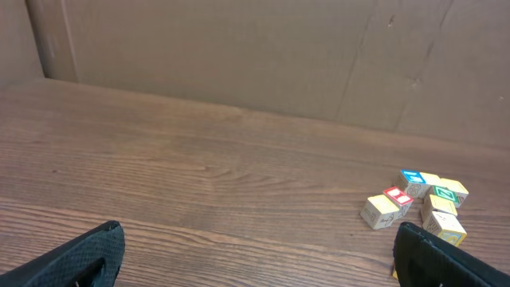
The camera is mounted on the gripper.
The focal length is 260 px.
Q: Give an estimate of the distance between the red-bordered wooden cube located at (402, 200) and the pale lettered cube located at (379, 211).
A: 4.9 centimetres.
